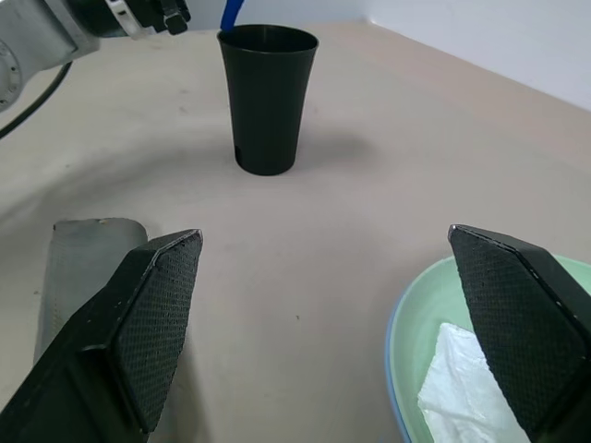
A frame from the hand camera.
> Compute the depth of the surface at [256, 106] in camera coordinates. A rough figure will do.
roughly 28 cm
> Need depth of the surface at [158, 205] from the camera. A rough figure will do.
roughly 29 cm
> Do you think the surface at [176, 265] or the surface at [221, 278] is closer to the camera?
the surface at [176, 265]
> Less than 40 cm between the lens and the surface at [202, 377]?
yes
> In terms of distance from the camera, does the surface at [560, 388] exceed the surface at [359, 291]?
no
